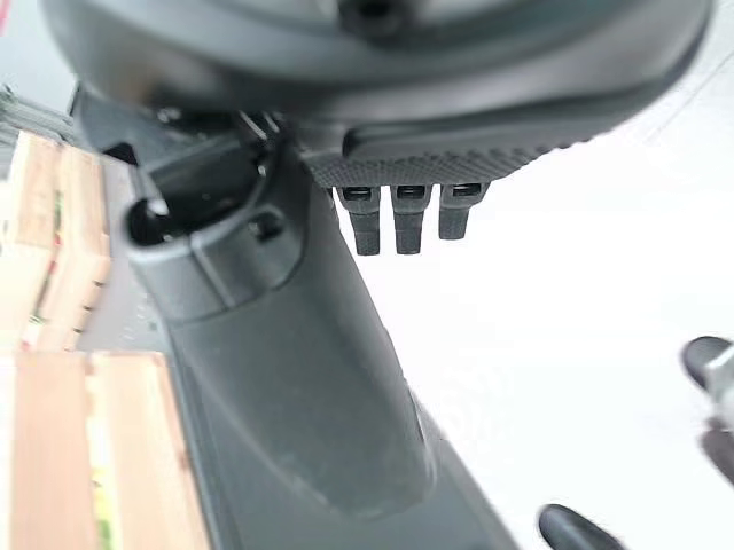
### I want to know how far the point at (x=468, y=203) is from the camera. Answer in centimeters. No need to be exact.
13 cm

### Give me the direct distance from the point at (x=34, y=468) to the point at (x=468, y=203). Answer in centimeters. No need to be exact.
40 cm

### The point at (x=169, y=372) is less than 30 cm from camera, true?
no

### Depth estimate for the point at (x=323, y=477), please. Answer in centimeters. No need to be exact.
7 cm

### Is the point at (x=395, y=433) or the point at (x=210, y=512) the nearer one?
the point at (x=395, y=433)

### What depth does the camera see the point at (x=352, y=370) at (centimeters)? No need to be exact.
6 cm

